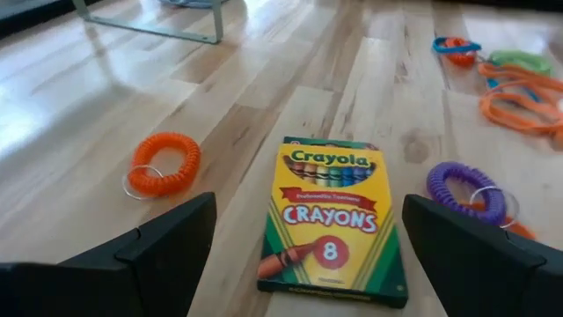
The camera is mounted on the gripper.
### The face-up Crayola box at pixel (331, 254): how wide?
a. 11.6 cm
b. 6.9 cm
b.

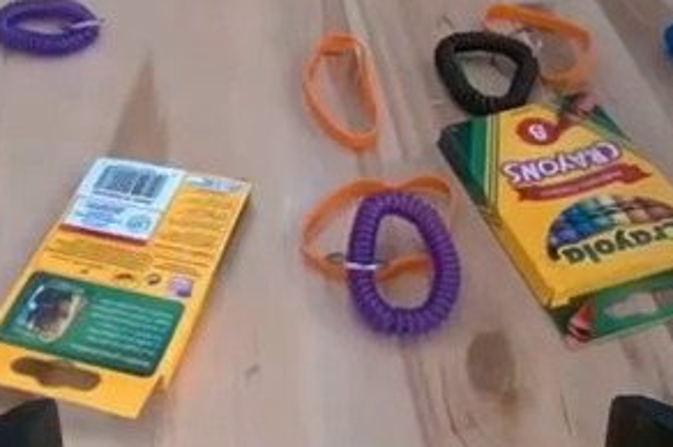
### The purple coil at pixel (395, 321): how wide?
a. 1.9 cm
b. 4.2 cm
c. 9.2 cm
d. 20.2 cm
b.

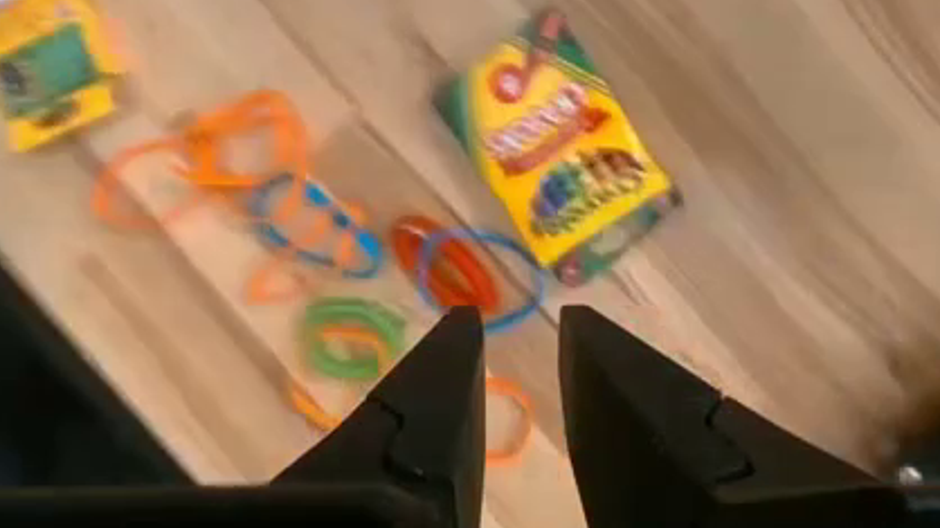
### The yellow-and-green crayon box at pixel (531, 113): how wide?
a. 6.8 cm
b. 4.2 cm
a.

